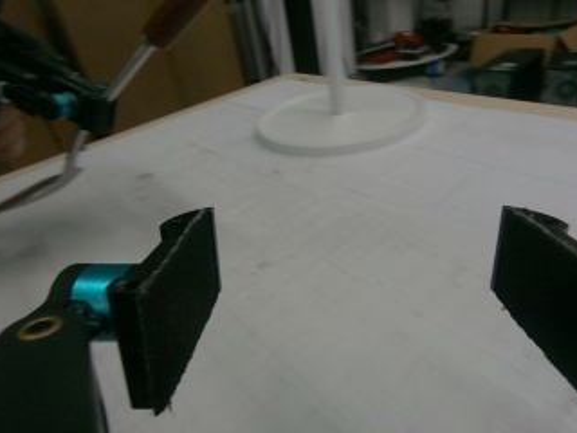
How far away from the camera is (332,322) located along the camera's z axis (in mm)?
221

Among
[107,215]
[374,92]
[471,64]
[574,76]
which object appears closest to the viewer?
[107,215]

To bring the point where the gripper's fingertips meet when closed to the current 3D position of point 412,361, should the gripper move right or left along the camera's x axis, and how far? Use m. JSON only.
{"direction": "right", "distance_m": 0.045}

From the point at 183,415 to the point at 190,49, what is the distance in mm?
1936

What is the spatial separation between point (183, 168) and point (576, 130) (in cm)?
40.6

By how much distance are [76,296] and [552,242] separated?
0.093 metres

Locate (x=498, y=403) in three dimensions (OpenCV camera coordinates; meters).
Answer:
(0.092, 0.082, 0.164)

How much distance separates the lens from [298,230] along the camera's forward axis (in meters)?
0.304

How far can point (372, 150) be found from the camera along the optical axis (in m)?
0.400

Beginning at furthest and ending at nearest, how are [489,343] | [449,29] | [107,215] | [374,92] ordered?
[449,29]
[374,92]
[107,215]
[489,343]

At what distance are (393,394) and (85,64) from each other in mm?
1774

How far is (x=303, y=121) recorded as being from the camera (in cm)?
47.7

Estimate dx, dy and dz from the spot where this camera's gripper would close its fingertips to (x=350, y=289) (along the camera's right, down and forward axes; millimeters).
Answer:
(22, 39, 129)

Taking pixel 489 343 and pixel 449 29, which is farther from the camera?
pixel 449 29

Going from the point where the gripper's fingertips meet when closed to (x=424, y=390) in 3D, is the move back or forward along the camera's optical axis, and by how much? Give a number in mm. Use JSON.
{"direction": "forward", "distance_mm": 65}

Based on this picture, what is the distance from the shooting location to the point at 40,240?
36.6cm

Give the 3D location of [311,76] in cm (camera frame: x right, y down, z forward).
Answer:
(4.5, -26.9, 75.3)

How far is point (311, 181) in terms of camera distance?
36.9 cm

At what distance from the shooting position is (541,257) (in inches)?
3.17

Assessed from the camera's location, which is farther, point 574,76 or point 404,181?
point 574,76

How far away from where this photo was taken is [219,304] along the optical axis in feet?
0.826

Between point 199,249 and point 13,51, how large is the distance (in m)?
0.275

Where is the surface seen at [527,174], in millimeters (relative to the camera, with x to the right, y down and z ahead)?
(198, -35, 310)

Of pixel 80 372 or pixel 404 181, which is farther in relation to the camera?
pixel 404 181

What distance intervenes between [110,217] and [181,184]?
0.073 meters

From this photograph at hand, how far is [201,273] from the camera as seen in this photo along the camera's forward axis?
0.287 feet

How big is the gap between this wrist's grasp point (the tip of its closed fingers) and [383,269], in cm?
14.7
